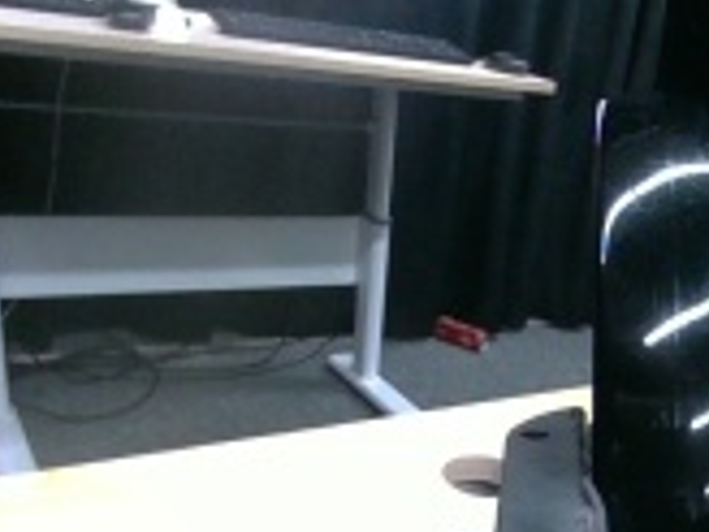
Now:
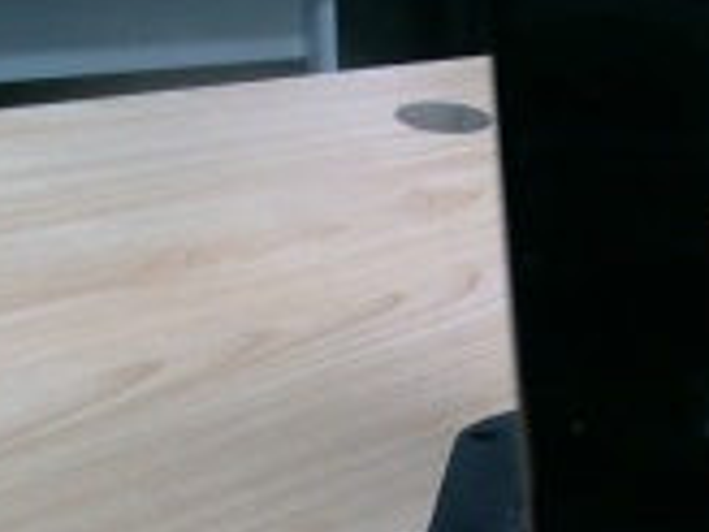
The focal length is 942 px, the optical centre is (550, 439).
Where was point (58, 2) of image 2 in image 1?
[140, 230]
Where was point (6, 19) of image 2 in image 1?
[91, 243]
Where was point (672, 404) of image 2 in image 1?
moved
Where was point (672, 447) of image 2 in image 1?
moved
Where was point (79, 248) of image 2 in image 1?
out of view
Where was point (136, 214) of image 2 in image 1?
out of view
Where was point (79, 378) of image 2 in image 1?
out of view
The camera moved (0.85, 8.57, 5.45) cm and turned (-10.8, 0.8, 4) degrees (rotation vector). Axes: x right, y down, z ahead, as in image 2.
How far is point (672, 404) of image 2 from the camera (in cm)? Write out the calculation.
Match in image 1: it moved, so can't triangulate
Depth by eye ≈ 6.0 cm
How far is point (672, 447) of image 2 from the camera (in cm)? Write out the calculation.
Match in image 1: it moved, so can't triangulate
Depth by eye ≈ 6.1 cm
